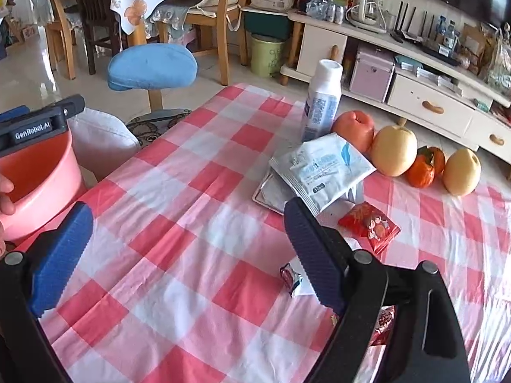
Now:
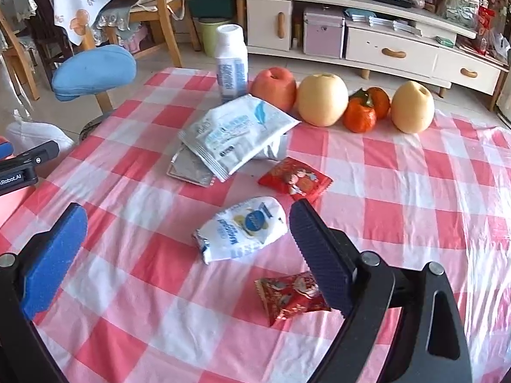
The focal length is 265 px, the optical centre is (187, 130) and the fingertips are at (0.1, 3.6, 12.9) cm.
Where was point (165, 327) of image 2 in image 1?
[247, 358]
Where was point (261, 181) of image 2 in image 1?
[340, 221]
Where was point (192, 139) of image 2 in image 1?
[286, 169]
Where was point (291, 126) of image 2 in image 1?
[369, 172]
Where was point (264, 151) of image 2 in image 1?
[346, 192]
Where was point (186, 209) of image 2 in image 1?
[272, 240]
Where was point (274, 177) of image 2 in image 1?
[355, 220]
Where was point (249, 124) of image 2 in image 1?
[337, 163]
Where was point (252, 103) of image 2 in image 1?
[340, 143]
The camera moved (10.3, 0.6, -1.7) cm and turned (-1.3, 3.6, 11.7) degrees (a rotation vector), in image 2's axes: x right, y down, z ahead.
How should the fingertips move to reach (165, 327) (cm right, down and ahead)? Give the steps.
In image 1: (247, 358)
Lens distortion: too large to triangulate
Depth ≈ 19.3 cm
Right of the camera ≈ -2.0 cm
Down from the camera ≈ 18.0 cm
Offset = (right, down, depth) − fingertips = (-2.0, 18.0, 19.3) − (0.1, 3.6, 12.9) = (-2.1, 14.4, 6.4) cm
Is that point where the fingertips would close? no
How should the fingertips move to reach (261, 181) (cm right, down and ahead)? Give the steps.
In image 1: (340, 221)
Lens distortion: too large to triangulate
Depth ≈ 30.2 cm
Right of the camera ≈ 8.8 cm
Down from the camera ≈ 6.0 cm
Offset = (right, down, depth) − fingertips = (8.8, 6.0, 30.2) − (0.1, 3.6, 12.9) = (8.7, 2.4, 17.3) cm
Is that point where the fingertips would close? no
